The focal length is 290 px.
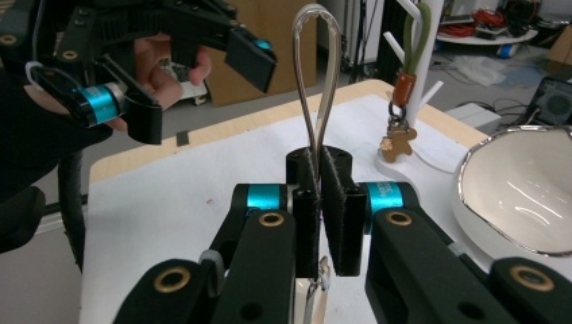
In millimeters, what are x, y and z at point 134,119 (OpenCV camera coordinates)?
(-71, -20, 136)

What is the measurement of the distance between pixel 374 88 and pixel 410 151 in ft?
1.026

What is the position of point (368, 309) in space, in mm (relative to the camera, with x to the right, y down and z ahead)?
(73, 129, 255)

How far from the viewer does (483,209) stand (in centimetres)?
29.6

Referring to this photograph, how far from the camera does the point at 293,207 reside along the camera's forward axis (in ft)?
0.270

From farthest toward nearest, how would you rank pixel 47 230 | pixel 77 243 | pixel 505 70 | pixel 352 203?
1. pixel 505 70
2. pixel 47 230
3. pixel 77 243
4. pixel 352 203

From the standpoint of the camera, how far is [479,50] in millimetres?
2451

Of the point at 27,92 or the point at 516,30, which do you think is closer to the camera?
the point at 27,92

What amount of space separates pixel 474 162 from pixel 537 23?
3.151 metres

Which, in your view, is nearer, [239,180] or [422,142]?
[239,180]

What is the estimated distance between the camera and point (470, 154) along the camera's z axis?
0.274 metres

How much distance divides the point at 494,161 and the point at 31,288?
1375 millimetres

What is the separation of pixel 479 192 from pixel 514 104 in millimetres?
1934

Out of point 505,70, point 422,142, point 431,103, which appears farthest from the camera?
point 505,70

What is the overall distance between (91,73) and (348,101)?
1.541 ft

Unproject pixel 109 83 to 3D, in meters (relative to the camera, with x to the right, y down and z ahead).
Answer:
(-0.082, -0.036, 0.135)

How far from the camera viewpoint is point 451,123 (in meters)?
0.505

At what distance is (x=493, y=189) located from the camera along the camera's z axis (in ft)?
0.971

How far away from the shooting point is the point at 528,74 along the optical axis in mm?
2069

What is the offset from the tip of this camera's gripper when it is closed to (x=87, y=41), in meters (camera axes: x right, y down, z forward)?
(-0.103, -0.064, 0.026)

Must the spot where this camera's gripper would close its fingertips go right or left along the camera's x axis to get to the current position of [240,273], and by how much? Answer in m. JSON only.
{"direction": "left", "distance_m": 0.017}

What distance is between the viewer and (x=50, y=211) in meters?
1.206

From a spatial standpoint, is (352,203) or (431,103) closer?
(352,203)

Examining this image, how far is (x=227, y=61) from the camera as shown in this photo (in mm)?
191

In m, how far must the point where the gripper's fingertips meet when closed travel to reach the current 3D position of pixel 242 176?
0.301

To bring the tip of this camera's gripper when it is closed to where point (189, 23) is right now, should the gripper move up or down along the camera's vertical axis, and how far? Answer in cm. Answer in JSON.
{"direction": "up", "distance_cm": 9.2}

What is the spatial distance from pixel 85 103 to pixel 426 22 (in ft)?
0.932
